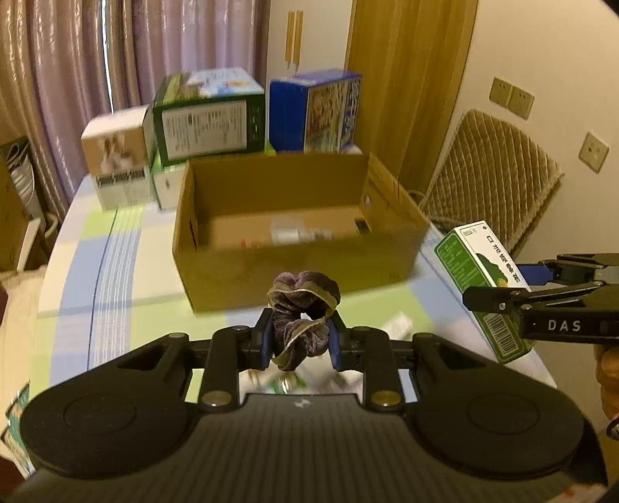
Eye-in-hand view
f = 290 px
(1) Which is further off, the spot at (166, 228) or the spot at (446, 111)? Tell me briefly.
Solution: The spot at (446, 111) is deeper.
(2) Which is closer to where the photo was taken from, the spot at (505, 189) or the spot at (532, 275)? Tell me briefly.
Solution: The spot at (532, 275) is closer to the camera.
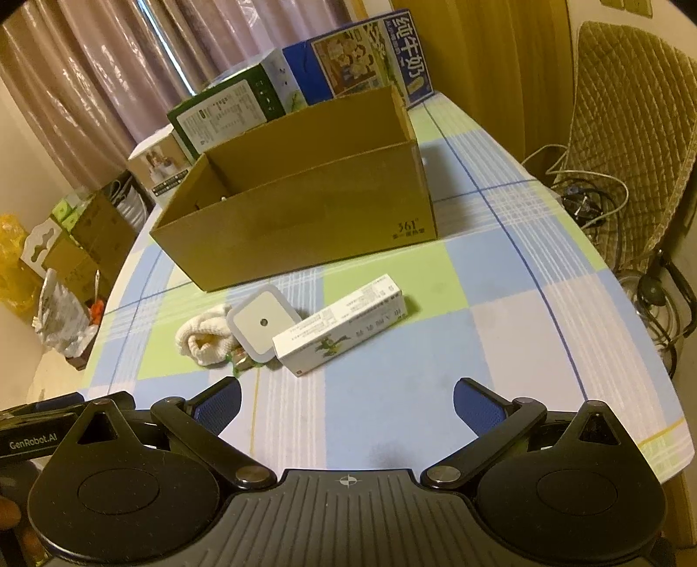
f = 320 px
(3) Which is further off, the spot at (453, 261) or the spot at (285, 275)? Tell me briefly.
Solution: The spot at (285, 275) is deeper.
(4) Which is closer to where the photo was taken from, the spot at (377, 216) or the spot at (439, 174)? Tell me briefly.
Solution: The spot at (377, 216) is closer to the camera.
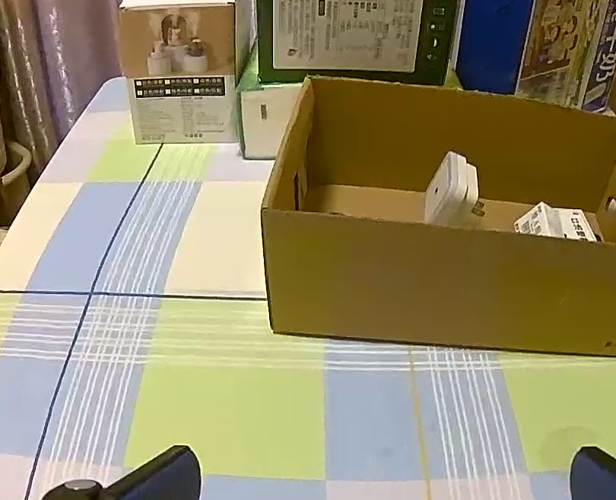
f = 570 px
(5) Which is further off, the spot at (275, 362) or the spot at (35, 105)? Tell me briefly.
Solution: The spot at (35, 105) is deeper.
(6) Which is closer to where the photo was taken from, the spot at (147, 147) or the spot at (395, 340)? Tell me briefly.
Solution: The spot at (395, 340) is closer to the camera.
